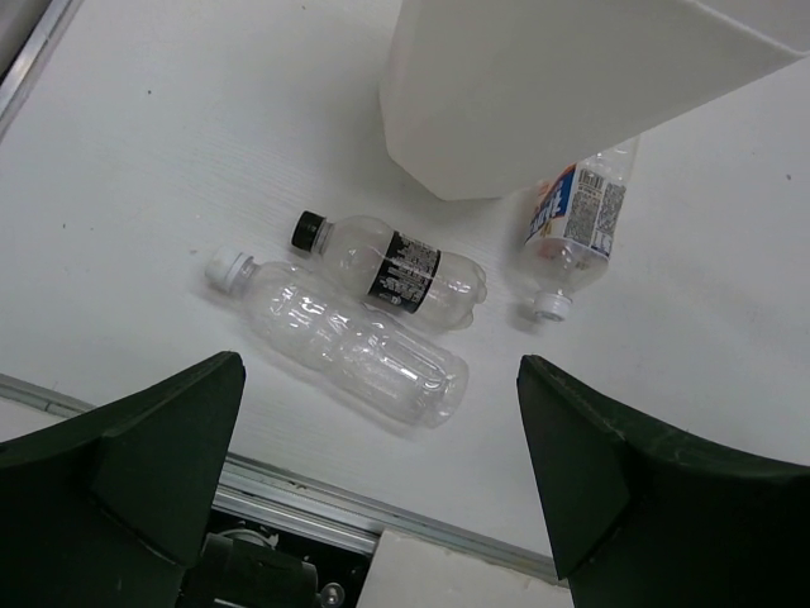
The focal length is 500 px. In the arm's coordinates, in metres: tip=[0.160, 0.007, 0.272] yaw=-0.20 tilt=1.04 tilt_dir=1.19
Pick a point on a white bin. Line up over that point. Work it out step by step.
White bin: at (501, 91)
Going straight down, the gripper lands at: (295, 370)
Gap right in the picture ≈ 0.087 m
Gap up in the picture ≈ 0.145 m
Picture right, in the arm's axes = (cos(yaw), sin(yaw)) = (cos(-0.20), sin(-0.20)) = (0.980, -0.199)
Picture up, in the arm's axes = (-sin(yaw), cos(yaw)) = (0.199, 0.980)
Move = gap right · picture right + gap up · picture up = 0.087 · (0.980, -0.199) + 0.145 · (0.199, 0.980) = (0.114, 0.125) m
New position = tip + move = (0.160, 0.007) + (0.114, 0.125) = (0.274, 0.132) m
Length of the move = √(0.114² + 0.125²) = 0.169 m
Lined up before moving (within 0.02 m)? 0.169 ≥ 0.02, so no
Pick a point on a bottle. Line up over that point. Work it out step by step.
Bottle: at (370, 259)
Going straight down, the gripper lands at: (295, 370)
Gap right in the picture ≈ 0.049 m
Gap up in the picture ≈ 0.082 m
Picture right, in the arm's axes = (cos(yaw), sin(yaw)) = (cos(-0.20), sin(-0.20)) = (0.980, -0.199)
Picture up, in the arm's axes = (-sin(yaw), cos(yaw)) = (0.199, 0.980)
Move = gap right · picture right + gap up · picture up = 0.049 · (0.980, -0.199) + 0.082 · (0.199, 0.980) = (0.064, 0.071) m
New position = tip + move = (0.160, 0.007) + (0.064, 0.071) = (0.224, 0.078) m
Length of the move = √(0.064² + 0.071²) = 0.096 m
Lined up before moving (within 0.02 m)? 0.096 ≥ 0.02, so no
